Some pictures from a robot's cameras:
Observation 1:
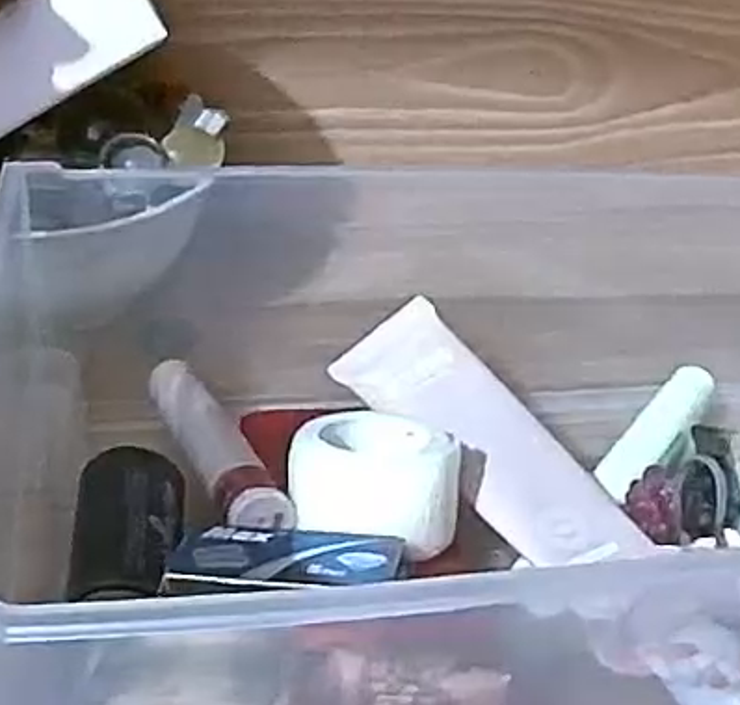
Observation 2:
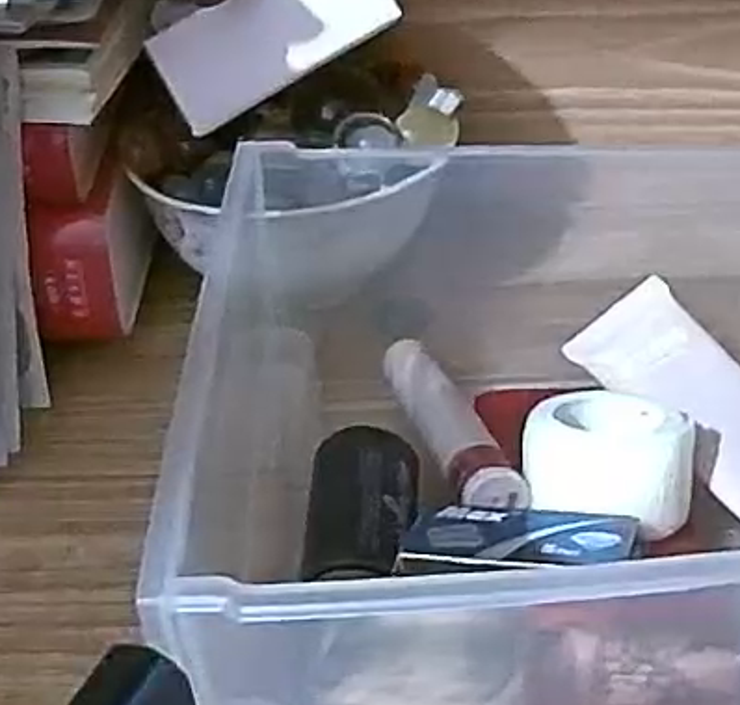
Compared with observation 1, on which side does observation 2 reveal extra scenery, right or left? Left.
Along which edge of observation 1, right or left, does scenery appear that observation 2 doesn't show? Right.
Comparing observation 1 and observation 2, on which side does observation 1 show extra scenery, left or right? Right.
